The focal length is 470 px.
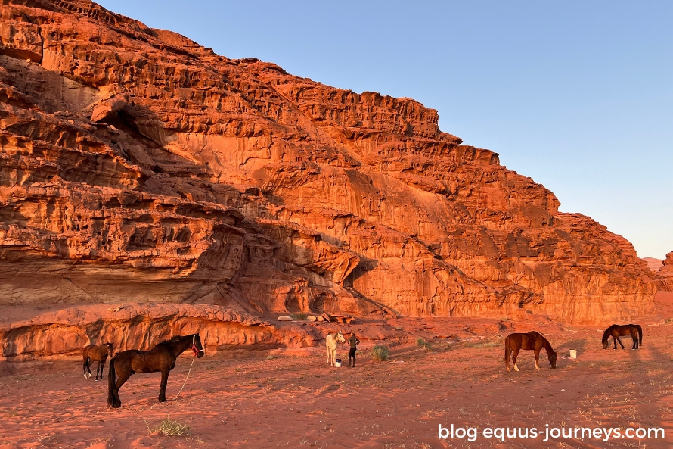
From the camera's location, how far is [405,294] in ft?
134

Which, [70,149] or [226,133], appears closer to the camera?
[70,149]

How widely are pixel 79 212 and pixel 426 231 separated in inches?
1345

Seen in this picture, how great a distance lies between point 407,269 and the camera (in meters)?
42.0

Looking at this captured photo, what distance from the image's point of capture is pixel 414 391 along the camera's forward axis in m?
12.5

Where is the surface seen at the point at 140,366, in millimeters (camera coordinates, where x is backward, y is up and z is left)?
(-10828, -3310, 4569)

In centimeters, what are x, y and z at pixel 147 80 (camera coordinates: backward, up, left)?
(-4541, 1403, 1850)

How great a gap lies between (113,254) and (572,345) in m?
24.1

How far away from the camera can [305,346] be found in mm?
24156

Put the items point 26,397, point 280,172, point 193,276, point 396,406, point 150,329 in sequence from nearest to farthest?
point 396,406
point 26,397
point 150,329
point 193,276
point 280,172

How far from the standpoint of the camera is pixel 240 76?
176 ft

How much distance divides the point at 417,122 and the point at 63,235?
1971 inches

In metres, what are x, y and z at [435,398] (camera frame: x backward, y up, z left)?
(-11.29, -4.22, -2.41)

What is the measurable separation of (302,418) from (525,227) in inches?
2043

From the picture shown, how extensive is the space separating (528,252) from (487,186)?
10316 mm

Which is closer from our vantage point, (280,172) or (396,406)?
(396,406)

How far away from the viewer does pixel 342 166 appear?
164 ft

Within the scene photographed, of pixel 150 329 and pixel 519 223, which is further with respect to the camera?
pixel 519 223

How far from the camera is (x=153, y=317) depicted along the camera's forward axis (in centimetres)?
2047

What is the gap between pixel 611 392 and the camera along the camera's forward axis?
10930 millimetres

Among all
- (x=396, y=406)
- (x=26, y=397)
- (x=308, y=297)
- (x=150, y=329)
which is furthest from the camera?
(x=308, y=297)

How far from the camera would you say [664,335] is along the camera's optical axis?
31062 mm

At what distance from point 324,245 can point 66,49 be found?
29.8 m
